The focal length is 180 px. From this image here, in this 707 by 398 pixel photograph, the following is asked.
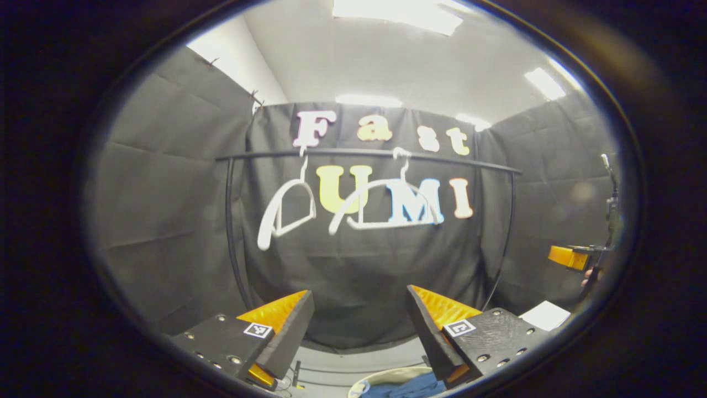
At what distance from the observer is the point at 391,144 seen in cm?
121.1

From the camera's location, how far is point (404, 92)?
7.666 feet

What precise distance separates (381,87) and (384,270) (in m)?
2.939

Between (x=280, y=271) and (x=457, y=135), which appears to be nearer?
(x=280, y=271)

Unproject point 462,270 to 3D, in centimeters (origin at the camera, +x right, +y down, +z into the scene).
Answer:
(83.3, 60.6, 108.2)

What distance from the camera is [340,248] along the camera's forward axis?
3.357ft

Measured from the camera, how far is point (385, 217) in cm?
111.6

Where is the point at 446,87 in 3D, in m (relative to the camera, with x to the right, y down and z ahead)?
(1.452, -2.035, 1.926)

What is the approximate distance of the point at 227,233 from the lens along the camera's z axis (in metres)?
0.442

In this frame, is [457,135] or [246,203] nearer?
[246,203]

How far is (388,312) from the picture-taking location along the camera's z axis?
0.959m

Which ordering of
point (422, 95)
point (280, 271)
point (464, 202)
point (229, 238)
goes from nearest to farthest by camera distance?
point (229, 238), point (280, 271), point (464, 202), point (422, 95)

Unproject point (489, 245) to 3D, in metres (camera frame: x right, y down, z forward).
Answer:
(1.060, 0.394, 1.048)

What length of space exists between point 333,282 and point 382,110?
58.41 inches

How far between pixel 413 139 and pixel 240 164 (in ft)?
4.221

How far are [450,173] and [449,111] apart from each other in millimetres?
2387

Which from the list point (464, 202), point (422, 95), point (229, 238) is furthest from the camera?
point (422, 95)

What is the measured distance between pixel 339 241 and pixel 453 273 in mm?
894

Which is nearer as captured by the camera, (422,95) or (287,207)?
(287,207)

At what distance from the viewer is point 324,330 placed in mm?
902

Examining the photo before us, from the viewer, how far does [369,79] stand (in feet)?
7.091

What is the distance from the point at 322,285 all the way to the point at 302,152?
919 millimetres

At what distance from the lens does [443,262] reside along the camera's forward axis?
1058 millimetres
